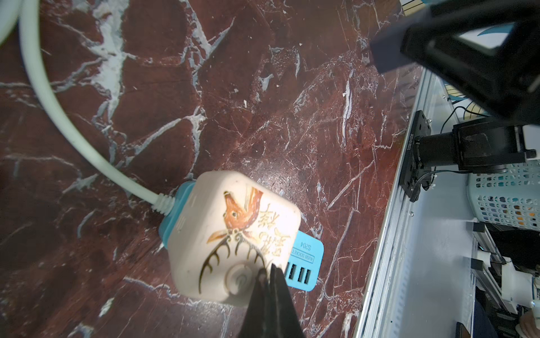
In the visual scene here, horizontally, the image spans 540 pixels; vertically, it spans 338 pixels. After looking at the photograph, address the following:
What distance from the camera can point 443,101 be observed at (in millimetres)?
570

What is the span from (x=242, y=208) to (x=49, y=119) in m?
0.140

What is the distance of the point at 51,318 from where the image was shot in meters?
0.117

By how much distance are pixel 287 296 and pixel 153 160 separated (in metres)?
0.138

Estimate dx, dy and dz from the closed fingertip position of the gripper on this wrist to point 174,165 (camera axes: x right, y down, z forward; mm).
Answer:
(-80, -53, 65)

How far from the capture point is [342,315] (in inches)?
10.42

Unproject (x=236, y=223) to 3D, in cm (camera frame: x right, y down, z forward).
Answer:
(-1.6, 2.5, 9.2)

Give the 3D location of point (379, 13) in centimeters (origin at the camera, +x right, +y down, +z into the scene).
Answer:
(22.6, -29.7, 38.7)

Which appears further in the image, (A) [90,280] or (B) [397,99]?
(B) [397,99]

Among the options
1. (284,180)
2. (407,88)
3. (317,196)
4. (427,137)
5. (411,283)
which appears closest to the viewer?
(284,180)

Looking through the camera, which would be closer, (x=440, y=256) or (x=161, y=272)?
(x=161, y=272)

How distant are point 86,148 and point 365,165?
0.347 m

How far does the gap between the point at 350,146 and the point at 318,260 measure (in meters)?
0.177

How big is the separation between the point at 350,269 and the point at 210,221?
10.68 inches

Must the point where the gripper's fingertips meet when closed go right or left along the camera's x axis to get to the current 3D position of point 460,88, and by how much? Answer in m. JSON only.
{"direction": "right", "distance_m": 0.127}

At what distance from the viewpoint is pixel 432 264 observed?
43.5cm

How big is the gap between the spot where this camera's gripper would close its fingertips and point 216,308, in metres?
0.114

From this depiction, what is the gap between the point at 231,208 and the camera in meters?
0.091

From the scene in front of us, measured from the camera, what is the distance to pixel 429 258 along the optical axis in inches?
16.94

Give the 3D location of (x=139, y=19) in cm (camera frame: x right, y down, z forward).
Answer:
(-10.5, -11.3, 15.3)

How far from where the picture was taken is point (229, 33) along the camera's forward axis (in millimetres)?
196

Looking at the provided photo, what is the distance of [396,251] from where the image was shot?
0.357 metres

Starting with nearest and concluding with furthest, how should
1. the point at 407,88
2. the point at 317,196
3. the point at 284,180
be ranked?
1. the point at 284,180
2. the point at 317,196
3. the point at 407,88

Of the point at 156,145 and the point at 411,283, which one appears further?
the point at 411,283

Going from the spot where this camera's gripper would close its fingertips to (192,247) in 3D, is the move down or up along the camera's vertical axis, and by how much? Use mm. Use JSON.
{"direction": "up", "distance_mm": 18}

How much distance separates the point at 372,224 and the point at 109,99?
0.372m

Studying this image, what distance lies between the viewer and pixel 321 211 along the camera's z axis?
255 mm
